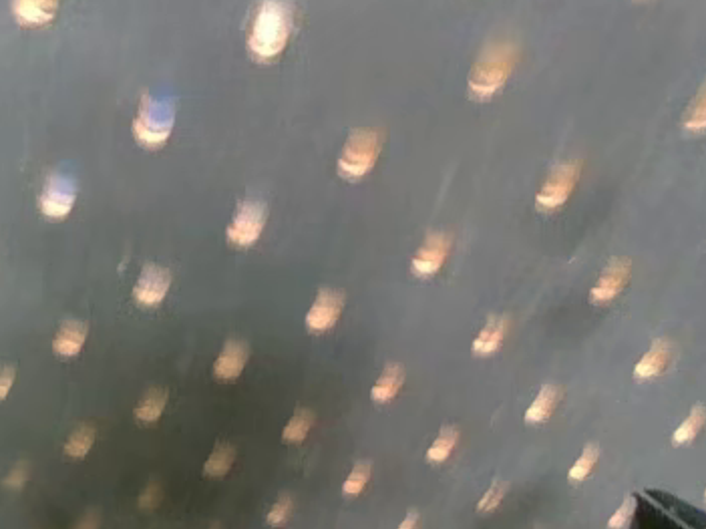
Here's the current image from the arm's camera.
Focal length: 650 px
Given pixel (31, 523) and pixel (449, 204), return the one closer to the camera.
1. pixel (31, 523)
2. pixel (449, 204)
2

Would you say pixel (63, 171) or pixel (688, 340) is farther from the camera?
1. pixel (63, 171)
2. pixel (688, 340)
2

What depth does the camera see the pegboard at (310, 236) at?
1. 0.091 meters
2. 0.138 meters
1

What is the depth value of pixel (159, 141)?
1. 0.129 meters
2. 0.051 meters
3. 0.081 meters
3

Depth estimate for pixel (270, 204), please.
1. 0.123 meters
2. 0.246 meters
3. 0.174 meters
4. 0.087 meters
4

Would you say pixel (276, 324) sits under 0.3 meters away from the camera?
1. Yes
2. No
1

